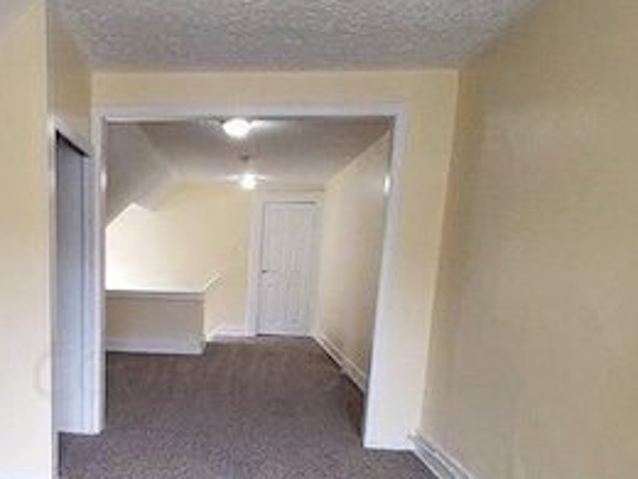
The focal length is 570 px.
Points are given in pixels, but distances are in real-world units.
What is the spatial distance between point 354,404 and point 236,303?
176 inches

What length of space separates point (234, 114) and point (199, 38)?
0.60 metres

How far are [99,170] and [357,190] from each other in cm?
359

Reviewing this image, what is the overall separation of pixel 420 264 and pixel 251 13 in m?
1.68

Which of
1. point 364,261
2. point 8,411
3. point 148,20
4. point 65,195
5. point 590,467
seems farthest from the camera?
point 364,261

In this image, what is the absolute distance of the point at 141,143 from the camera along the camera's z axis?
18.1 ft

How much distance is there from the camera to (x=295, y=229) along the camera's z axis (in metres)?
8.86

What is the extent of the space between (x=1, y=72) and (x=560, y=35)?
221 cm

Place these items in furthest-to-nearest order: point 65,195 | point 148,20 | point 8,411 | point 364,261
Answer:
point 364,261 → point 65,195 → point 148,20 → point 8,411

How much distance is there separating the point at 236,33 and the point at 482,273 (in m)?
1.60

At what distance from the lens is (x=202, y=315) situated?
658 cm

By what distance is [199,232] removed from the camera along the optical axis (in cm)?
888

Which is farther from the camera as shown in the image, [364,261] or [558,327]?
[364,261]

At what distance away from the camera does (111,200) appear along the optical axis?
242 inches

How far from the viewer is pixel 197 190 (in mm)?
8891

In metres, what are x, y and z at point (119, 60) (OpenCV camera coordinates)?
(-1.13, -0.94, 3.20)

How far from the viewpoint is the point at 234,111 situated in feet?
11.5

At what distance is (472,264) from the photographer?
3.05 meters

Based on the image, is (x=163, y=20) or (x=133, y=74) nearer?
(x=163, y=20)

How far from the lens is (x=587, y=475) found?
1.88m

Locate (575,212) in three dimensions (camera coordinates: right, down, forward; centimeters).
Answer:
(80, -4, 221)

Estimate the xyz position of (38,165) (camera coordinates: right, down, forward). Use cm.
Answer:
(-125, -32, 239)
